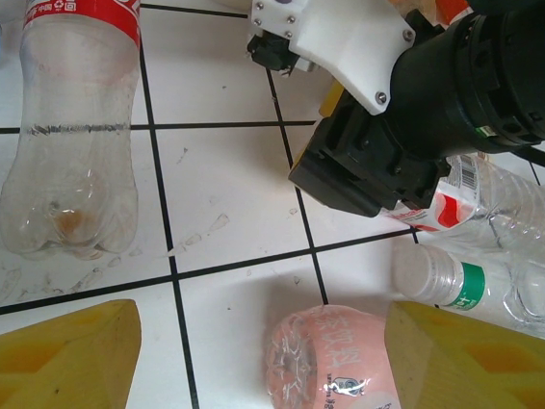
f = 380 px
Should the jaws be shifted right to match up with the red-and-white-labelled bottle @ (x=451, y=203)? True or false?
true
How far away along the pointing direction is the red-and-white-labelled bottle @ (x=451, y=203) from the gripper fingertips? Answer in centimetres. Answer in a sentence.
The axial distance from the jaws to the red-and-white-labelled bottle @ (x=451, y=203) is 15.9 cm.
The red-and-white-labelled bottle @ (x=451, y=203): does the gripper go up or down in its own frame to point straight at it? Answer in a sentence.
In the gripper frame, the vertical direction toward the red-and-white-labelled bottle @ (x=451, y=203) is down.
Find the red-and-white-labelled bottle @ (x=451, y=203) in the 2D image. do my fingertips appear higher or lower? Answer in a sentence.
The fingertips are lower in the 2D image.
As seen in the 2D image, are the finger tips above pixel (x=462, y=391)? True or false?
True.
